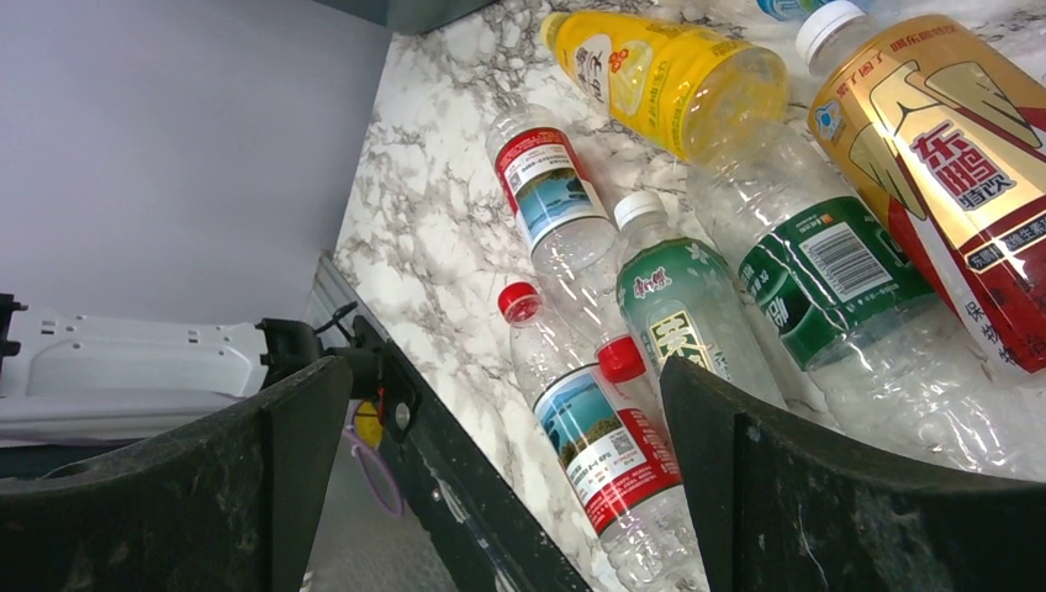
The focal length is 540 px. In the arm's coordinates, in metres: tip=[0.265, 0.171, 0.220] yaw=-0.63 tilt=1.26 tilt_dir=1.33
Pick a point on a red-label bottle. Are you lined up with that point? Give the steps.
Red-label bottle: pixel (605, 444)
Where the gripper would land, going straight down: (810, 380)
Error right in the image ~ -0.098 m
Error up in the image ~ -0.034 m
Image right, in the arm's axes = (cos(yaw), sin(yaw)) = (cos(-0.63), sin(-0.63)) = (0.808, -0.589)
Image up, in the arm's axes = (-sin(yaw), cos(yaw)) = (0.589, 0.808)
Move = error right * image right + error up * image up = -0.098 * (0.808, -0.589) + (-0.034) * (0.589, 0.808) = (-0.099, 0.030) m
Target = tip + move = (0.265, 0.171) + (-0.099, 0.030) = (0.166, 0.201) m
Length of the move = sqrt((-0.099)**2 + 0.030**2) = 0.103 m
Lined up (within 0.02 m)? 0.103 >= 0.02, so no
